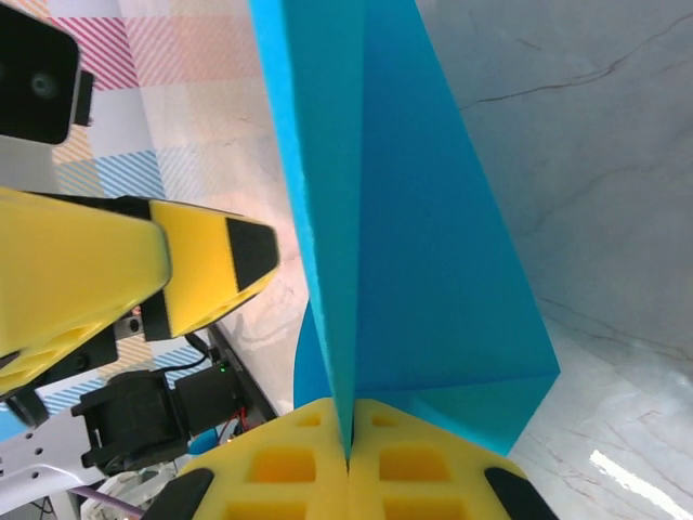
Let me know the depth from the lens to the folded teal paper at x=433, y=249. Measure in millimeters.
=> about 96 millimeters
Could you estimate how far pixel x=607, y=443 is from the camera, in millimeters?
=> about 99 millimeters
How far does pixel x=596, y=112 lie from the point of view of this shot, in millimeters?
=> about 81 millimeters
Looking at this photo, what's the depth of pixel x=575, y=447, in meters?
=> about 0.107 meters
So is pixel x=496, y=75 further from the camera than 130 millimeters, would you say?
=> no
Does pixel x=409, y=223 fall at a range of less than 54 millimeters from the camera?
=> no
